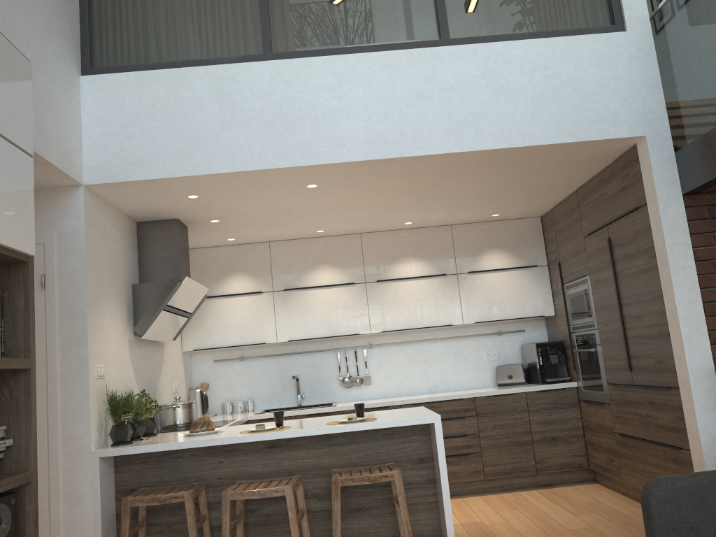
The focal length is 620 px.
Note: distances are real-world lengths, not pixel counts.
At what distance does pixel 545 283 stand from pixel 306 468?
3122 millimetres

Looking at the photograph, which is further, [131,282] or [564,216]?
[564,216]

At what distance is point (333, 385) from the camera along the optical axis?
5.92m

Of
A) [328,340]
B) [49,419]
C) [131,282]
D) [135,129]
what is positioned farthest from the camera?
[328,340]

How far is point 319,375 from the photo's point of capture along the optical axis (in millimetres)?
5932

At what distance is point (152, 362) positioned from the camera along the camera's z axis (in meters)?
4.73

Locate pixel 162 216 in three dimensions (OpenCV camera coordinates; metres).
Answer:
(-1.44, -0.38, 4.58)

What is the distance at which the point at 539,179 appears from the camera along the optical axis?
459cm

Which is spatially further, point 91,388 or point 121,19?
point 121,19

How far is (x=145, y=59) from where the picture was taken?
3.90 meters

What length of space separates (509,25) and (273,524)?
342 cm

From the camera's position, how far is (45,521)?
11.2 feet

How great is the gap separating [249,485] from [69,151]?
2.15 meters

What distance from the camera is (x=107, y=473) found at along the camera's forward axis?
3.57 metres

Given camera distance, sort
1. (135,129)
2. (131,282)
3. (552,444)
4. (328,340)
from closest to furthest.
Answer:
(135,129) < (131,282) < (552,444) < (328,340)

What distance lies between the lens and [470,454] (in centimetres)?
528

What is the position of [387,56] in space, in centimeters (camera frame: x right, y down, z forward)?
(18, -133, 389)

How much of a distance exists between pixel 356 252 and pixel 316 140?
2.12 meters

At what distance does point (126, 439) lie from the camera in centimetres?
366

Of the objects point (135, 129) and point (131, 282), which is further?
point (131, 282)

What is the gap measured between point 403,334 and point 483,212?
1414 mm

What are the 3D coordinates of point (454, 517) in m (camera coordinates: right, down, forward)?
(0.72, 1.84, 4.60)

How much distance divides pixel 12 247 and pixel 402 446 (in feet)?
7.99
